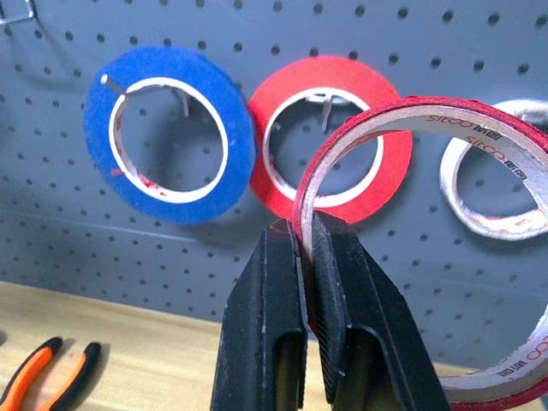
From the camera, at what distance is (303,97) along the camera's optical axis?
0.215 meters

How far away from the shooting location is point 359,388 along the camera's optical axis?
0.064 meters

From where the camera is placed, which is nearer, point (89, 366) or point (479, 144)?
point (479, 144)

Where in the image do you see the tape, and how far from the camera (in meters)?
(411,223), 0.249 meters

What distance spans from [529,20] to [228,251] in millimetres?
261

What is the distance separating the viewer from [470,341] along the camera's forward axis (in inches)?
11.46

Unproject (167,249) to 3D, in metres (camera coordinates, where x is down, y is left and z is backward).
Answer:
(0.042, 0.095, -0.314)

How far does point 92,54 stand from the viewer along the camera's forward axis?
0.790 feet

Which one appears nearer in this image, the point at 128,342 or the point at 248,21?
the point at 248,21

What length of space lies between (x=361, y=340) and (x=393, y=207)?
7.89 inches

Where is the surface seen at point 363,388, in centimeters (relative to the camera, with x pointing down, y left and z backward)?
(3.5, -1.8, -6.3)

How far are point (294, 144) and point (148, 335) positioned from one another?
225mm

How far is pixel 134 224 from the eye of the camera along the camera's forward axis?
1.012 feet

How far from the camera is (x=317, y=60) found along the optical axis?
0.203m

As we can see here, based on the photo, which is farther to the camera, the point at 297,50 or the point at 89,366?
the point at 89,366

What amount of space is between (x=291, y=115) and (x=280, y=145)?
0.85 inches

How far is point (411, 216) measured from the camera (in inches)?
9.72

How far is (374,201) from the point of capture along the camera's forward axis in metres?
0.226
